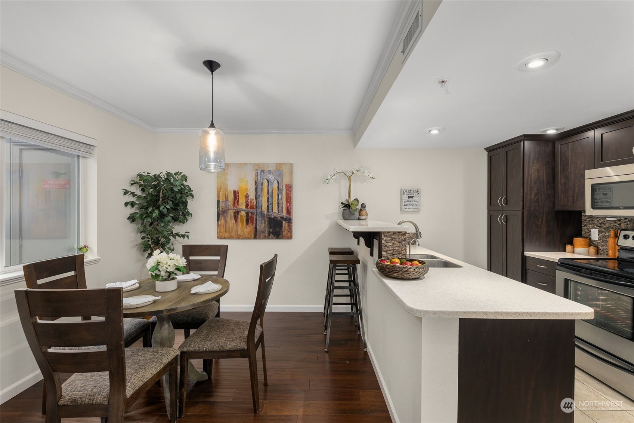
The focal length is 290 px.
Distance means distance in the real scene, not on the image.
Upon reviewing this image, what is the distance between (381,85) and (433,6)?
3.41ft

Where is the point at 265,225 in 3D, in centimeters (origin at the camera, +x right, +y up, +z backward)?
(-68, -18, -387)

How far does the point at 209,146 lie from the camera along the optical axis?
2.33m

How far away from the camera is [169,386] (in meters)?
1.82

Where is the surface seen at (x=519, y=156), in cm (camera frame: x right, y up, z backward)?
(223, 61, -321)

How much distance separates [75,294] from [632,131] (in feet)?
12.9

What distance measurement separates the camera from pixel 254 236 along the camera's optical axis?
3875 mm

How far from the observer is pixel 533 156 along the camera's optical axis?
3.15 metres

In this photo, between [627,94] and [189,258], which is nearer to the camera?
[627,94]

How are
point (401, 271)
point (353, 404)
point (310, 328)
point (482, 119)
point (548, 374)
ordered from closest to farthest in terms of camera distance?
point (548, 374)
point (401, 271)
point (353, 404)
point (482, 119)
point (310, 328)

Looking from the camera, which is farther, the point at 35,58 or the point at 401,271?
the point at 35,58

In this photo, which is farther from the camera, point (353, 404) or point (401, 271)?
point (353, 404)

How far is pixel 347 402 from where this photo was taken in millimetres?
2055

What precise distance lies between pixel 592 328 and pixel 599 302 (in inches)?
9.5

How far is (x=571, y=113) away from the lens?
243cm

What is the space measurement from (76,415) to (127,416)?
687 mm

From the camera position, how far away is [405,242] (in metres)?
2.13

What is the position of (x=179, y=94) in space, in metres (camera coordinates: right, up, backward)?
(-1.30, 1.11, -2.76)

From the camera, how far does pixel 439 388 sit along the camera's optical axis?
1.27 metres

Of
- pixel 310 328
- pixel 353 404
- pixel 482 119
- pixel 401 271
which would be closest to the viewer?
pixel 401 271

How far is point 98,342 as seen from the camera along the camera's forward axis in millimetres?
1324

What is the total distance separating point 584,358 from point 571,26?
2.60 metres

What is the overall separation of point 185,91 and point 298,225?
2.01 m
